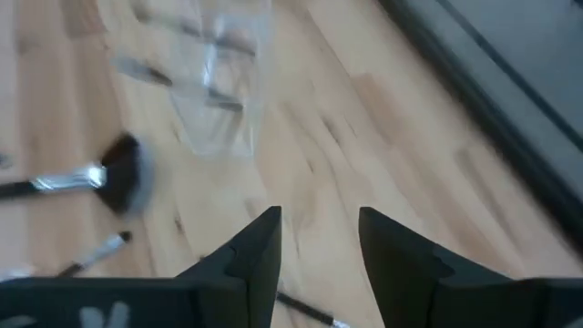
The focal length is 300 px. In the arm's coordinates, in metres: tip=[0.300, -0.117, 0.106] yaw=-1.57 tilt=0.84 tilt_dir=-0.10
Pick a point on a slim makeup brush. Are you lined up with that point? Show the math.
Slim makeup brush: at (288, 301)
Going straight down, the gripper lands at: (287, 265)
Gap right in the picture ≈ 0.001 m
Gap up in the picture ≈ -0.025 m
Picture right, in the arm's axes = (cos(yaw), sin(yaw)) = (cos(-1.57), sin(-1.57)) = (0.001, -1.000)
Picture up, in the arm's axes = (-sin(yaw), cos(yaw)) = (1.000, 0.001)
Move = gap right * picture right + gap up * picture up = 0.001 * (0.001, -1.000) + (-0.025) * (1.000, 0.001) = (-0.025, -0.001) m
New position = tip + move = (0.300, -0.117) + (-0.025, -0.001) = (0.275, -0.118) m
Length of the move = sqrt((-0.025)^2 + (-0.001)^2) = 0.025 m
Lined up (within 0.02 m)? 0.025 >= 0.02, so no
